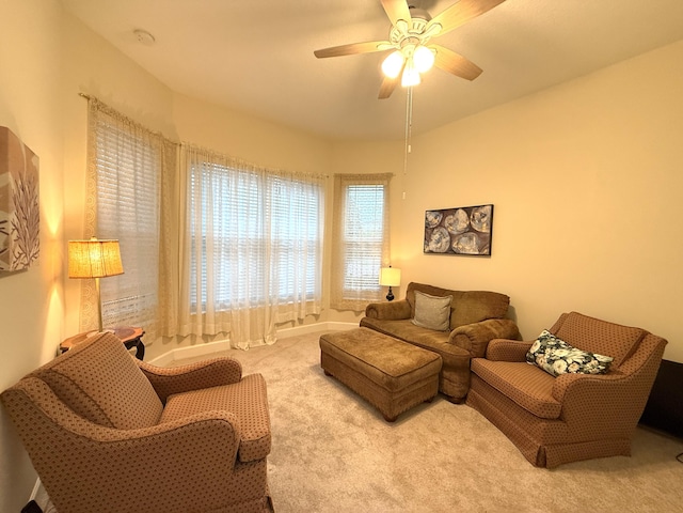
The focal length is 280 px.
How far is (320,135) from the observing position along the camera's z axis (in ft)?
12.9

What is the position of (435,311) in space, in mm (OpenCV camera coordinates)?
(1029, 599, 3025)

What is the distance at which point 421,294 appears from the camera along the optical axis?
329cm

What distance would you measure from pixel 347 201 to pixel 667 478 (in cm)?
375

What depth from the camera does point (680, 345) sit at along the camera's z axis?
199 cm

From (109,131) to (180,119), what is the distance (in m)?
0.86

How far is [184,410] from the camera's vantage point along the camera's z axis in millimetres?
1439

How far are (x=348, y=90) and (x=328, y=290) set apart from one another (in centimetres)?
265

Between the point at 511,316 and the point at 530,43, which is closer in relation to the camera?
the point at 530,43

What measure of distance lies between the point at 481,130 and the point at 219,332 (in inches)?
152

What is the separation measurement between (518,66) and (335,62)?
1509mm

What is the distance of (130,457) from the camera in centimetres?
108

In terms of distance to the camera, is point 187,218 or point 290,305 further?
point 290,305

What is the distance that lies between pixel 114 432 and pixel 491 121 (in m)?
3.88

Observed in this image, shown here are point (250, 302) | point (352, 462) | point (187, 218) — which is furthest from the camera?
point (250, 302)

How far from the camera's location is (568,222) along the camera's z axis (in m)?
2.51

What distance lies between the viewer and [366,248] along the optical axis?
4121 mm

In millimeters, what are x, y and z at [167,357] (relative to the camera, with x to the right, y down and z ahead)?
(-1839, 1063, 2926)

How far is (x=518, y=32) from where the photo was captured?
6.26 feet

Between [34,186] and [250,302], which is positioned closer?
[34,186]

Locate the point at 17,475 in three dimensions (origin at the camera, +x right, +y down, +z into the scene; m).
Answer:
(-1.37, 0.92, 1.17)

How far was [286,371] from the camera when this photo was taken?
9.50 ft

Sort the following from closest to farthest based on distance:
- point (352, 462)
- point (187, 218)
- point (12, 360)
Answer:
point (12, 360) → point (352, 462) → point (187, 218)
